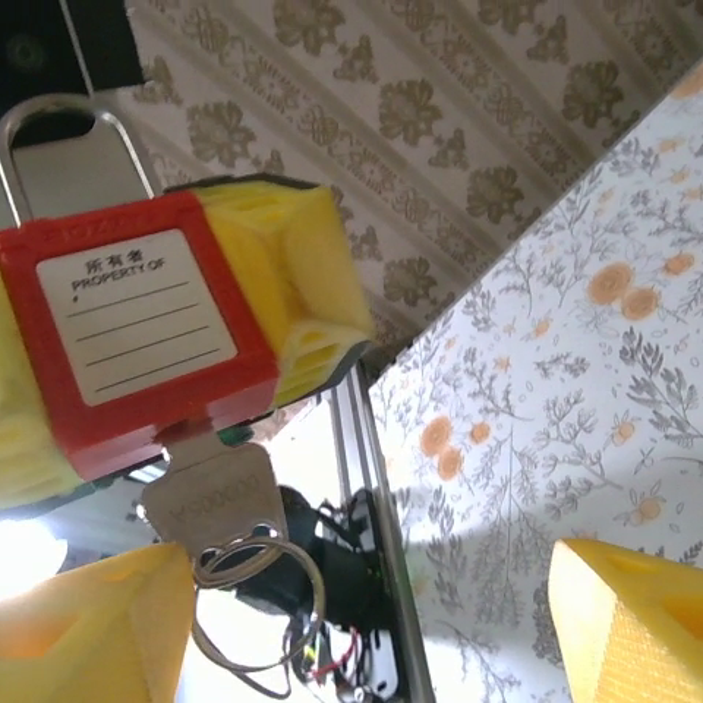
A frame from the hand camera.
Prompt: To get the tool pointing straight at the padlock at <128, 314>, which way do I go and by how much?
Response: left: 0.041 meters / up: 0.036 meters

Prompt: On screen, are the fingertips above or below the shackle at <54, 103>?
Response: below

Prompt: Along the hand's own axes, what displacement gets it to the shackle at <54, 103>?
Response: left: 0.078 meters / up: 0.068 meters / forward: 0.085 meters

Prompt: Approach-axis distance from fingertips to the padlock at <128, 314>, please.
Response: about 0.021 meters

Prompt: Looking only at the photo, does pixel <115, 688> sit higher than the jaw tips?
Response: no

